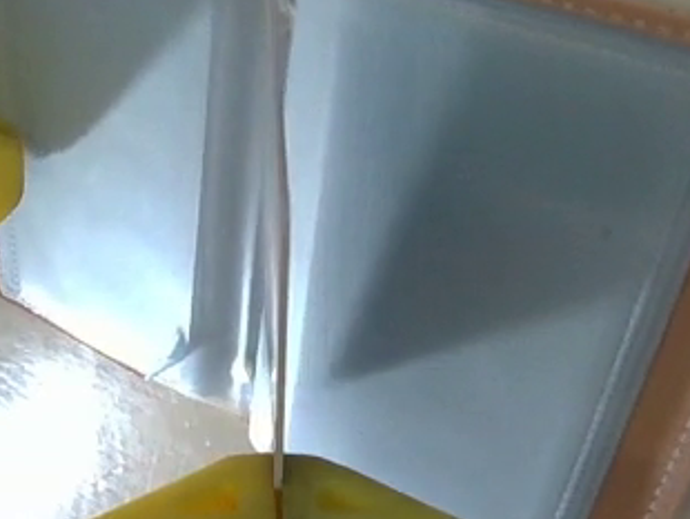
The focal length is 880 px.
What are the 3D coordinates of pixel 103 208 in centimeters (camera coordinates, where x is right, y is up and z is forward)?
(-4.9, 1.0, 17.4)

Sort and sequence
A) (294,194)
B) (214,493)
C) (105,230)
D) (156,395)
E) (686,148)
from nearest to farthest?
(214,493), (686,148), (294,194), (105,230), (156,395)

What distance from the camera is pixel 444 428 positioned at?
5.83 inches

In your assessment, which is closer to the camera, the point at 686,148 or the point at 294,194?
the point at 686,148

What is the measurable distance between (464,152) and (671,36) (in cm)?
3.1

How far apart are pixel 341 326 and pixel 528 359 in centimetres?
3.2

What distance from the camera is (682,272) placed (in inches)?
4.90

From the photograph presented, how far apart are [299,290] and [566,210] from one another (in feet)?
0.163

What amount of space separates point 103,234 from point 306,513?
0.113 m

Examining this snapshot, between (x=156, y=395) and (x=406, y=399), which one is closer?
(x=406, y=399)

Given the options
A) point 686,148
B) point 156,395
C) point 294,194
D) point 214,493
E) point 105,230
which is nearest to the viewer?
point 214,493

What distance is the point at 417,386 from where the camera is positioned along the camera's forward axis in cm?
14.6

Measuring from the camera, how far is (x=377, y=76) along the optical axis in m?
0.129

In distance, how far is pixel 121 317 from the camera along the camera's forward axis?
189 millimetres

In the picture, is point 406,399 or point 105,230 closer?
point 406,399

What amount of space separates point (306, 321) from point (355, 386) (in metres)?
0.014

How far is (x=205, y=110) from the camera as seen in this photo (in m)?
0.148

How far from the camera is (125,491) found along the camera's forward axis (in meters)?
0.222

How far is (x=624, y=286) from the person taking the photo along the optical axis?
0.128 m

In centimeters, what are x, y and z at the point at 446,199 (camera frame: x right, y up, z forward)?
(1.5, 0.9, 13.1)

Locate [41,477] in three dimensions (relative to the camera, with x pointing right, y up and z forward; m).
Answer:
(-0.084, -0.061, 0.241)

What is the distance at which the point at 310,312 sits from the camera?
0.154m

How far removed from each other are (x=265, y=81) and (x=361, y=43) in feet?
0.066
